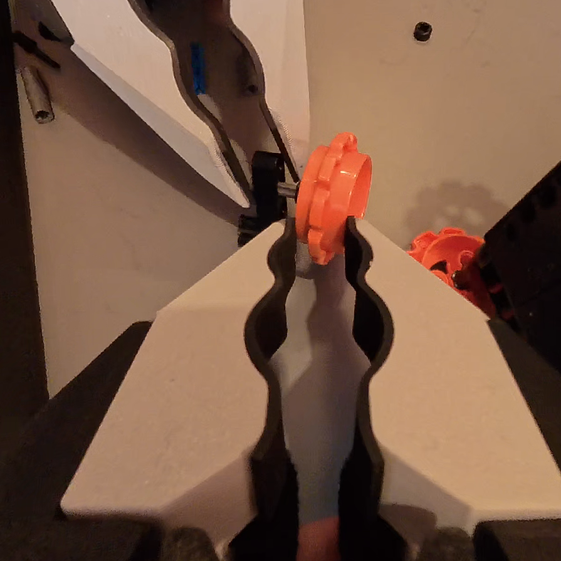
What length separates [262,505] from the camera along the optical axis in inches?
3.00

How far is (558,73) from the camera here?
0.205 m

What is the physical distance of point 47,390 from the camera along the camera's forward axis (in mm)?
167

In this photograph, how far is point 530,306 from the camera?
4.74 inches

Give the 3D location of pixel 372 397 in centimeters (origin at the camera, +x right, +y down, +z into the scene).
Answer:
(1.5, 1.8, 7.8)

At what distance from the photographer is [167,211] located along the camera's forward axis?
0.620ft

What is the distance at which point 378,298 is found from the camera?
9.9cm

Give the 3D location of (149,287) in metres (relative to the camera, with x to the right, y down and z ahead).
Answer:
(-0.044, 0.002, 0.178)

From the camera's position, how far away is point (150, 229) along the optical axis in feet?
0.611

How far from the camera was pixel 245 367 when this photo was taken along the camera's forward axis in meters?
0.085

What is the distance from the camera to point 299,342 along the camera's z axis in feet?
0.553

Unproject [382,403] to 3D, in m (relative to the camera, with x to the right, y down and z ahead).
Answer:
(0.016, 0.019, 0.077)
